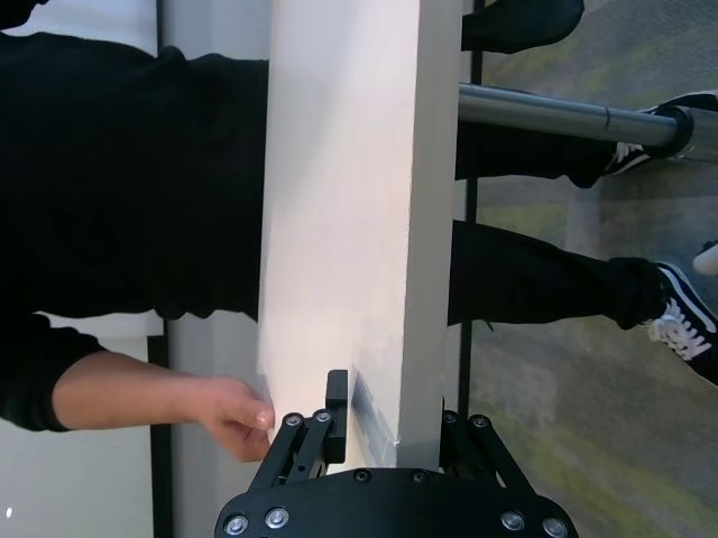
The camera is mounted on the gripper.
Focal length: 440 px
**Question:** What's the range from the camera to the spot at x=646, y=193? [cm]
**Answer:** About 93.8 centimeters.

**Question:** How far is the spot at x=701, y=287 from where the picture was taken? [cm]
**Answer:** About 83.8 centimeters.

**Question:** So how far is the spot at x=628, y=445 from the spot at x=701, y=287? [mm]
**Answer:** Just about 399 millimeters.

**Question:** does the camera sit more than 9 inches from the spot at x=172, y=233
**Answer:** Yes.

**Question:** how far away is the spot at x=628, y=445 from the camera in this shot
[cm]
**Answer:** The depth is 99.2 centimeters.

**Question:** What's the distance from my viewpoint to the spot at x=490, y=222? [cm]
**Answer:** Estimated at 146.6 centimeters.

